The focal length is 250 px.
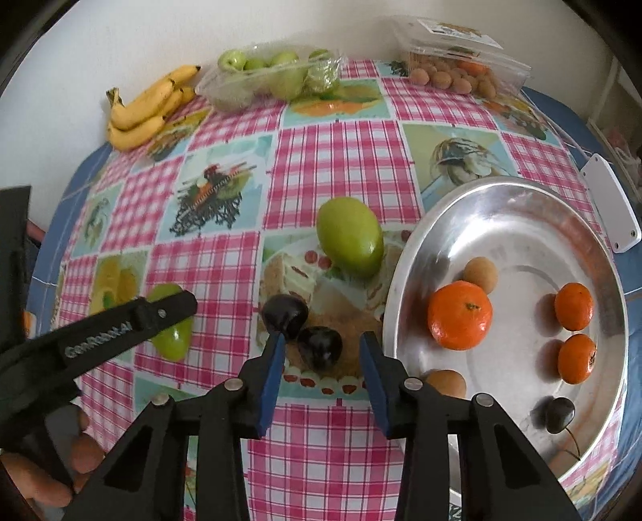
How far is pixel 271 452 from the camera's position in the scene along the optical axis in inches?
5.16

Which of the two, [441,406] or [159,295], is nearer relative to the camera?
[441,406]

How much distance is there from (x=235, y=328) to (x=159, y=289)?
2.48 inches

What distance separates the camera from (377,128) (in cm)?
20.5

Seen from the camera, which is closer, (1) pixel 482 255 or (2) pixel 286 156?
(1) pixel 482 255

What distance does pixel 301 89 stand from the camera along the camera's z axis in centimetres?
22.9

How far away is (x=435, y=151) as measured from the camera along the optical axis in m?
0.187

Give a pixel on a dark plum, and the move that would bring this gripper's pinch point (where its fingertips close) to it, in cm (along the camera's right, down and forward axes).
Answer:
(320, 347), offset (-0.1, 0.3, 0.1)

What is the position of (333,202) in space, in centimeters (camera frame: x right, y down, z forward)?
(0.9, -4.5, 14.7)

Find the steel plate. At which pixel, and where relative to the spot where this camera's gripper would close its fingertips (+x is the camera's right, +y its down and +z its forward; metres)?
[522, 200], offset (0.156, -0.095, 0.007)

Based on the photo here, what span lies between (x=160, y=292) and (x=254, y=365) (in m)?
0.105

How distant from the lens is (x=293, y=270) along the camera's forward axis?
172 mm

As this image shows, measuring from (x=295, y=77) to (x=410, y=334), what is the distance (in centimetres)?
27.9

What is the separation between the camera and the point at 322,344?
0.130m

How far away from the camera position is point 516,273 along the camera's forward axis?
0.142 metres

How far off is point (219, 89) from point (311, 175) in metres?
0.171

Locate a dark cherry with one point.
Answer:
[559,414]

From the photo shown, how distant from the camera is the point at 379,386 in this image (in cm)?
8.1

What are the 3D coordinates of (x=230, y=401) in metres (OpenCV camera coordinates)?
(-0.029, 0.041, 0.068)

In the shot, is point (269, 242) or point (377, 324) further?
point (269, 242)
